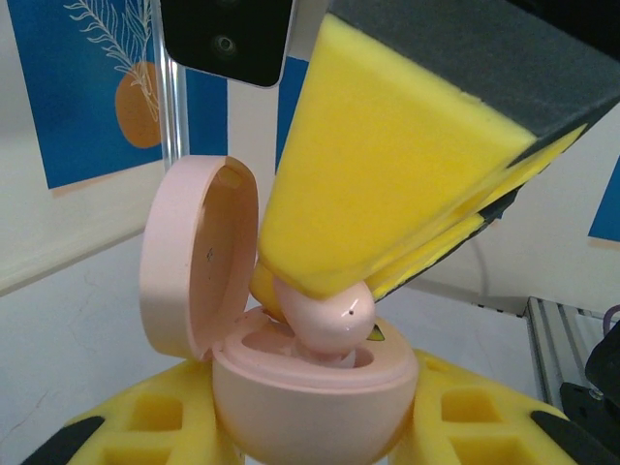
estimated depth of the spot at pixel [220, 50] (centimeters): 13
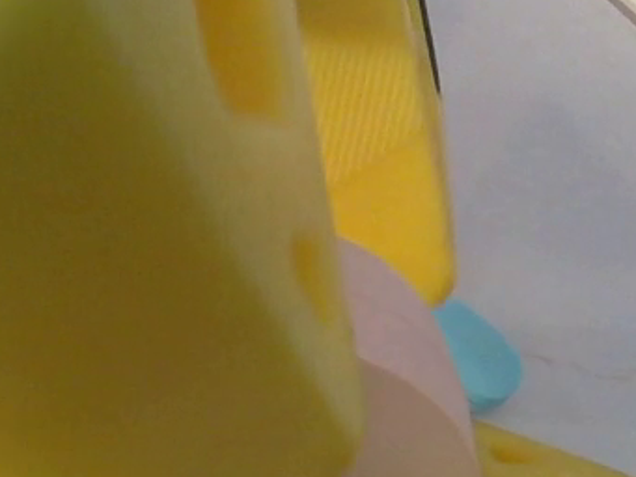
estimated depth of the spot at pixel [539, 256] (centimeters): 45
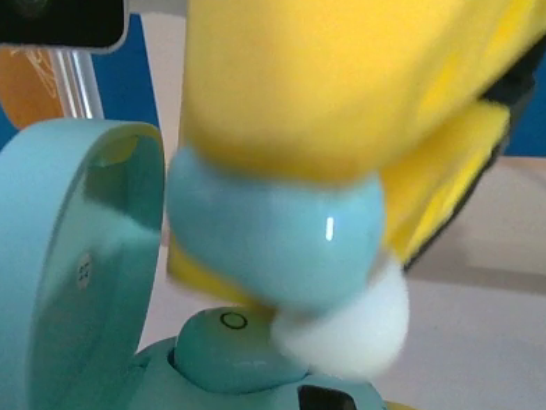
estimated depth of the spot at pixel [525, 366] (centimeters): 49
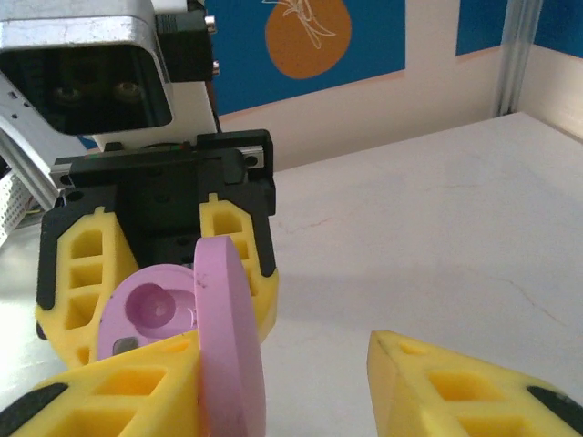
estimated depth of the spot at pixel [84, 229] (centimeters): 13
